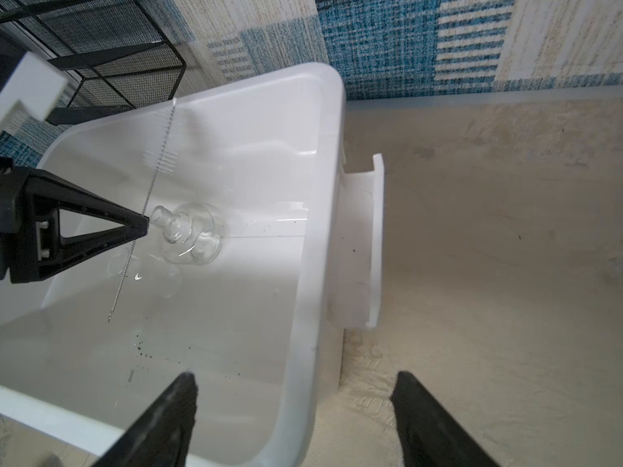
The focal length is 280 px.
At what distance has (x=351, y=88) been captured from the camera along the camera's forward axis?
42.9cm

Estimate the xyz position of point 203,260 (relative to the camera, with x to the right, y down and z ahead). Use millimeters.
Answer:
(-142, 33, 356)

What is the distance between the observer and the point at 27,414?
150mm

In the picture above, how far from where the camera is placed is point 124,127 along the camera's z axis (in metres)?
0.261

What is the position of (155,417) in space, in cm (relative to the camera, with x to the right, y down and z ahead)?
(-4.1, 4.5, 7.0)

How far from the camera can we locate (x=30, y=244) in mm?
168

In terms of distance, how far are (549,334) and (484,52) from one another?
0.295m

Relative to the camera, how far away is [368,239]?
0.154m

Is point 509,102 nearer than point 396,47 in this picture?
Yes

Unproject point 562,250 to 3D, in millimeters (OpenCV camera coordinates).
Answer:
(221, 14, 258)

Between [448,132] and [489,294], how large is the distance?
7.31 inches

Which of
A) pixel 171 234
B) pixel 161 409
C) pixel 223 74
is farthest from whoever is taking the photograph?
pixel 223 74

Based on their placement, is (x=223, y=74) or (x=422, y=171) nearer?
(x=422, y=171)

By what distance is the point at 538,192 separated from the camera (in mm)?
285

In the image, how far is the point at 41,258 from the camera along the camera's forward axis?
7.12 inches

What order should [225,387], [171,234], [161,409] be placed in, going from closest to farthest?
[161,409]
[225,387]
[171,234]

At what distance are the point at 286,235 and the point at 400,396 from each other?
0.868 feet

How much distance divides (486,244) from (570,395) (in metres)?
0.123

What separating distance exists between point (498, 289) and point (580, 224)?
9.1 cm

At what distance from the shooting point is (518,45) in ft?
1.058

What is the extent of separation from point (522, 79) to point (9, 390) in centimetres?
55.1

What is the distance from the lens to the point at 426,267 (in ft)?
0.939

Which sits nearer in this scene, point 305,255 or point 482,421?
point 305,255
